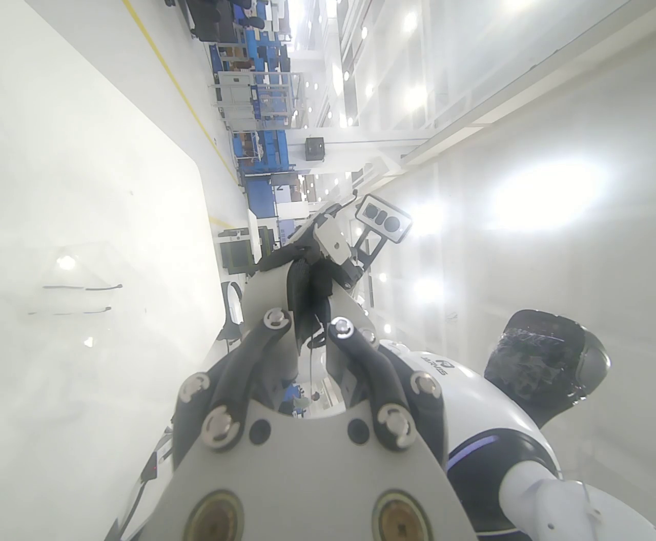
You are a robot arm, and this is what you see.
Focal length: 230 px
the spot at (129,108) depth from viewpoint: 39 centimetres.
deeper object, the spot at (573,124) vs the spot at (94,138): The spot at (573,124).
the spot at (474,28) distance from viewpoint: 297 centimetres.
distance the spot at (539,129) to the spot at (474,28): 180 centimetres.
